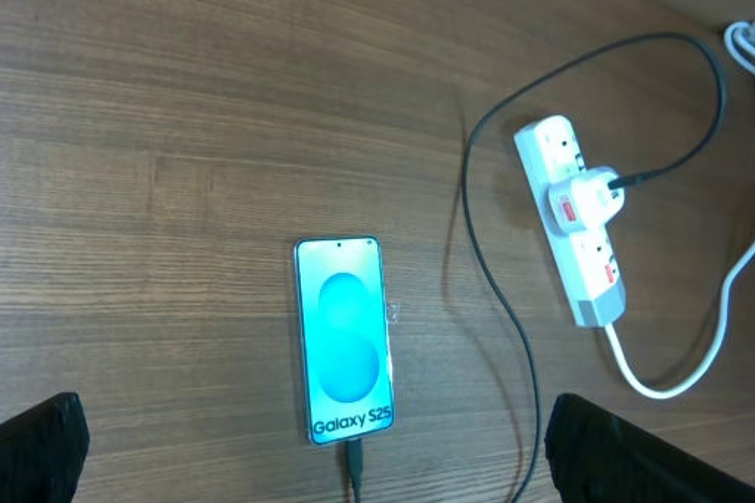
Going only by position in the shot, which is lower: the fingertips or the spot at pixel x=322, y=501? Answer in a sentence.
The spot at pixel x=322, y=501 is lower in the shot.
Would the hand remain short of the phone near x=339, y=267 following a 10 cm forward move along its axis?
Yep
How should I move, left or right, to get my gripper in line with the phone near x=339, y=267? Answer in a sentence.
From the hand's current position, the phone near x=339, y=267 is to the right.
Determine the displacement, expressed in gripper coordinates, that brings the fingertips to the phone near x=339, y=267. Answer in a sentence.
Using the gripper's own axes, the move from the fingertips to the phone near x=339, y=267 is 1.2 cm right, 9.7 cm down and 24.2 cm forward.
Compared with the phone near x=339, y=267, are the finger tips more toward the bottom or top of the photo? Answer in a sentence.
The finger tips are nearer the bottom of the photo than the phone near x=339, y=267.
